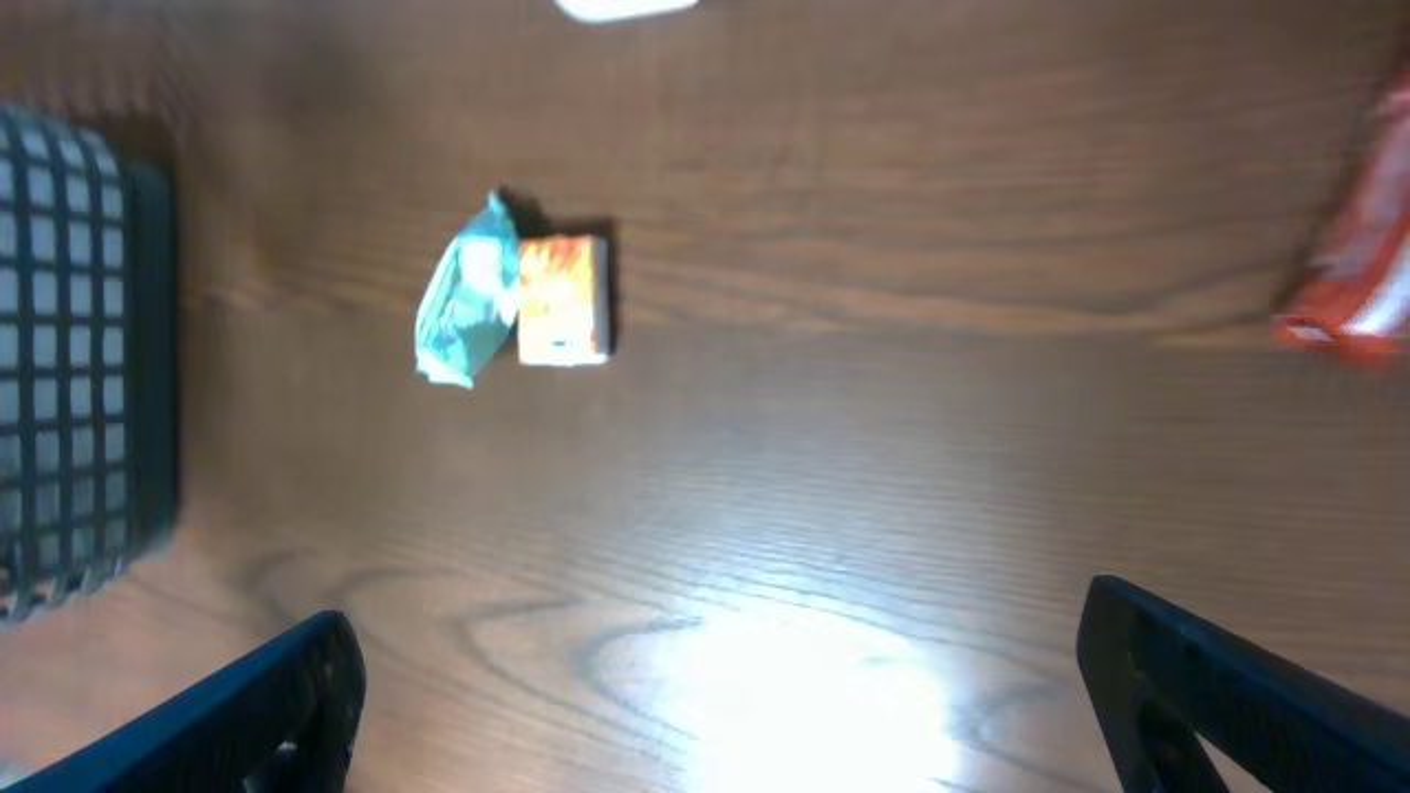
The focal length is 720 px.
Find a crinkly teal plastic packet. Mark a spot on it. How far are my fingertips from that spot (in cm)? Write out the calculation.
Where the fingertips would meet: pixel (697, 656), depth ≈ 9.5 cm
Crinkly teal plastic packet: pixel (468, 311), depth ≈ 43.8 cm
Ahead = object depth − fingertip depth = 43.8 − 9.5 = 34.3 cm
Right of the fingertips ≈ -14.1 cm
Down from the fingertips ≈ -8.5 cm
Total distance = √(ahead² + right² + down²) = √(34.3² + (-14.1)² + (-8.5)²) = 38.0 cm
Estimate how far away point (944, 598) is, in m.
0.39
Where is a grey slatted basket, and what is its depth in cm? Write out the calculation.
Location: (84, 201)
Edges: (88, 131), (88, 591)
Span in pixels = 591 − 131 = 460 px
True span ≈ 33.7 cm
Distance from the camera = focal length × true span ÷ span in pixels = 720 × 33.7 ÷ 460 = 52.7 cm
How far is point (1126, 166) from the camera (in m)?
0.35
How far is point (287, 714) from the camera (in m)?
0.08
